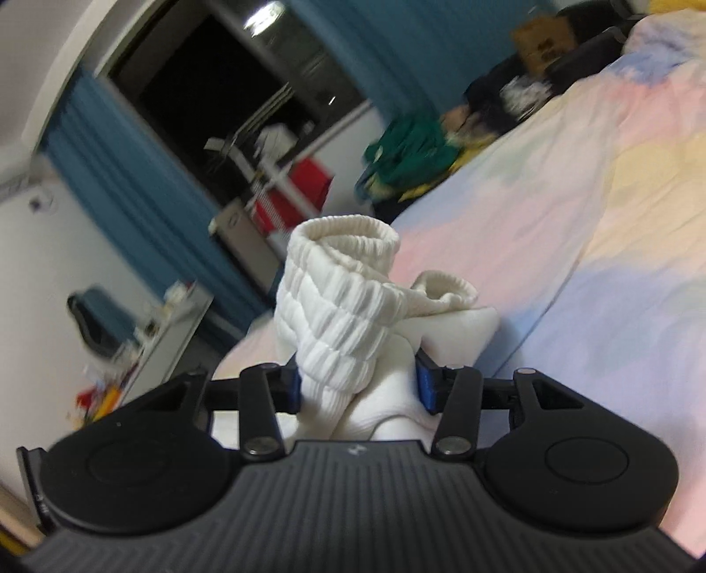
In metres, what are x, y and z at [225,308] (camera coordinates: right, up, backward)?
(-0.972, -0.214, -2.213)

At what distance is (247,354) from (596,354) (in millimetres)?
709

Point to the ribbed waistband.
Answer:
(340,300)

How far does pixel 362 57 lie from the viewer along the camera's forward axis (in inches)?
54.06

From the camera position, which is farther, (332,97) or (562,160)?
(332,97)

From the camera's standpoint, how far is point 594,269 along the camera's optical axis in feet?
1.023

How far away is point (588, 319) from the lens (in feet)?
0.915

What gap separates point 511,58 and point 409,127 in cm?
75.0

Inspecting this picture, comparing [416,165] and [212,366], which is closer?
[416,165]

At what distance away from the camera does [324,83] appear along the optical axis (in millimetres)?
1666

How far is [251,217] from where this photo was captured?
4.819 ft

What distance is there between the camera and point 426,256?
55.4 centimetres

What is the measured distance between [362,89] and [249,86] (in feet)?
2.670

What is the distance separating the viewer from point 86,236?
1808mm

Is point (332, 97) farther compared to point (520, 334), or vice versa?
point (332, 97)

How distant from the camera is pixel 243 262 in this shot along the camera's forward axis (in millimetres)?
1206

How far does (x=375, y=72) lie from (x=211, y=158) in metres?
1.322

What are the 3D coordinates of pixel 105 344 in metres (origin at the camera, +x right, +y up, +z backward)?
(-1.618, -0.416, -1.584)
